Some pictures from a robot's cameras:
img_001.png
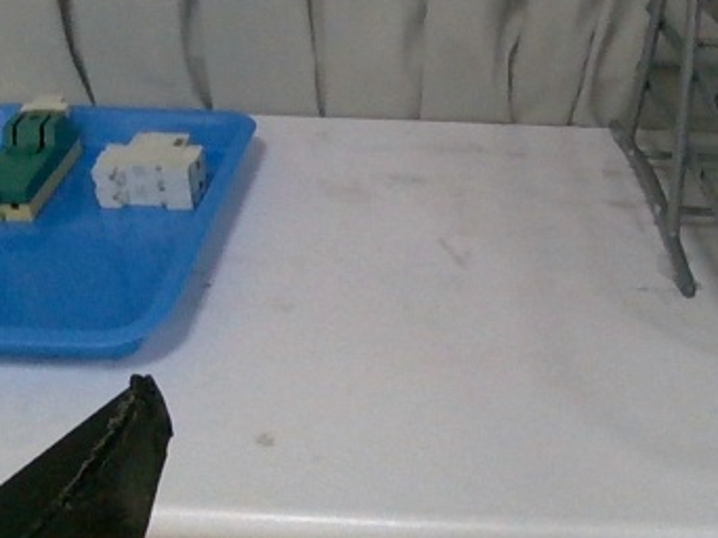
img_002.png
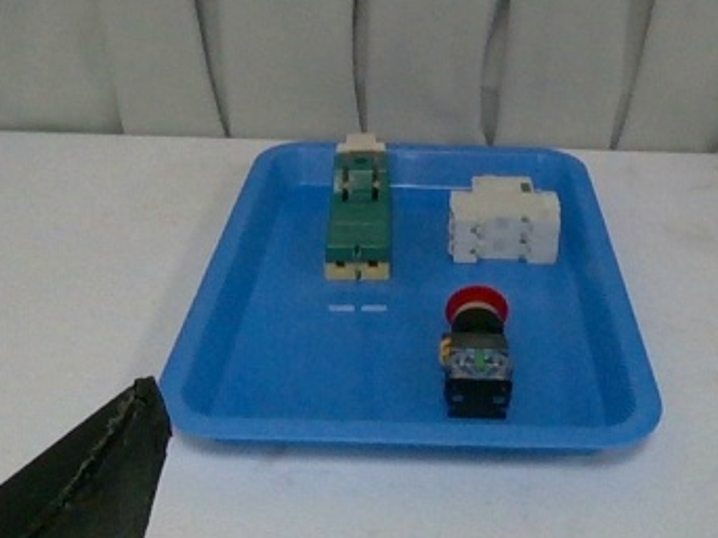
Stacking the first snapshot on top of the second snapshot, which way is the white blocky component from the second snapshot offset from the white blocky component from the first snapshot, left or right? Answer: Right
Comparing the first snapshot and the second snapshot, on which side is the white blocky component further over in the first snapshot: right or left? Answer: Left
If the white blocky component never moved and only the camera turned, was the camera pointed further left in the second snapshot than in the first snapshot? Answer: Yes
